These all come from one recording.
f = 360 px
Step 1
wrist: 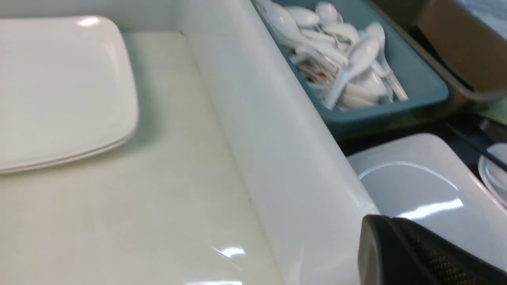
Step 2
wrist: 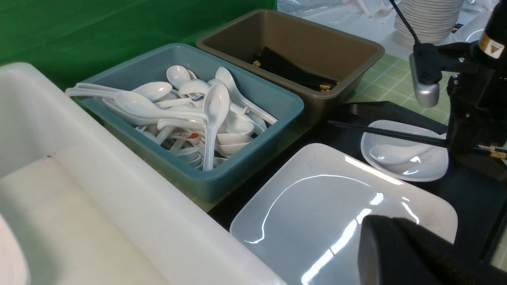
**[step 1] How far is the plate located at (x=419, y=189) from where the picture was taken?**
19.2 in

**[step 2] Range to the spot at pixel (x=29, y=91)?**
19.0 in

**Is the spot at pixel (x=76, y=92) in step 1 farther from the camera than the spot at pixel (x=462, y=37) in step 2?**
no

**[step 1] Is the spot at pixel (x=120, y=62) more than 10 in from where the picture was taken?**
yes

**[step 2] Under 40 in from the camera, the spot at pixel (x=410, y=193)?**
yes

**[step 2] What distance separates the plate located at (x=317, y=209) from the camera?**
19.8 in

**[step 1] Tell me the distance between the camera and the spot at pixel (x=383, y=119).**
19.8 in

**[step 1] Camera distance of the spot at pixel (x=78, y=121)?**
15.8 in

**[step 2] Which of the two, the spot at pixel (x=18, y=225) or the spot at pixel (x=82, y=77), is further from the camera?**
the spot at pixel (x=82, y=77)

